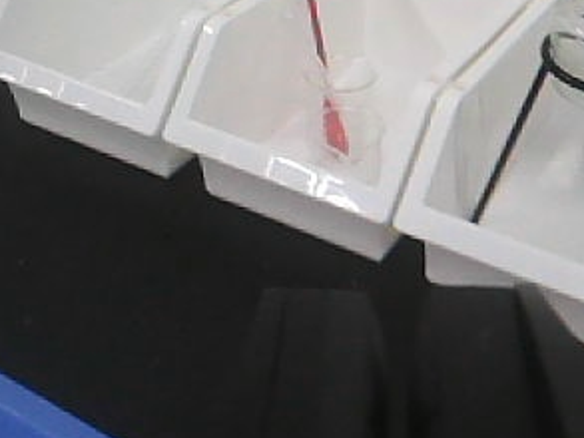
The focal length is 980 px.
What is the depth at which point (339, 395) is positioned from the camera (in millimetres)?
94

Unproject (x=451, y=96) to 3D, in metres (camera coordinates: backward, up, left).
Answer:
(-0.531, 0.066, -0.087)

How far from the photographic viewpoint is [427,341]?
0.103 metres

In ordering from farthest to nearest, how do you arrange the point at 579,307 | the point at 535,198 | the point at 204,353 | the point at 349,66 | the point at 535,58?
the point at 349,66 → the point at 535,198 → the point at 535,58 → the point at 204,353 → the point at 579,307

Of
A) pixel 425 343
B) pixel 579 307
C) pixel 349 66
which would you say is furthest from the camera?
pixel 349 66

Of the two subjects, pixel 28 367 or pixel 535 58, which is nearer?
pixel 28 367

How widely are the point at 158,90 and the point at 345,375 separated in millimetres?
522

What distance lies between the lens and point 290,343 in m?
0.102

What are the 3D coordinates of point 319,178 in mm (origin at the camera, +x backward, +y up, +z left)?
(-556, 23, -16)

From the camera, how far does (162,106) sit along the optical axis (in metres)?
0.600

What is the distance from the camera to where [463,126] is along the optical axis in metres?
0.535

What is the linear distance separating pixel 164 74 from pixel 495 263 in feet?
0.764

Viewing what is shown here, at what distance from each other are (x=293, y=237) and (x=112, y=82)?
0.213 meters

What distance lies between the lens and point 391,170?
1.755 ft

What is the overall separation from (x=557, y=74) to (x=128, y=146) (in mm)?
280

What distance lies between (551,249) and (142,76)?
341 mm

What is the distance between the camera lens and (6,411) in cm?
48.2

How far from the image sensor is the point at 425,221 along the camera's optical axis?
0.526m

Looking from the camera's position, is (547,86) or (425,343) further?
(547,86)

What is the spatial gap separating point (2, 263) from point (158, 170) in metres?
0.107

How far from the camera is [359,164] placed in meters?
0.663

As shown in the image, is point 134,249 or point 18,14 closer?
point 134,249

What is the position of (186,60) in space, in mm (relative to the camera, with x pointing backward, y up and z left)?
(-598, 95, 63)
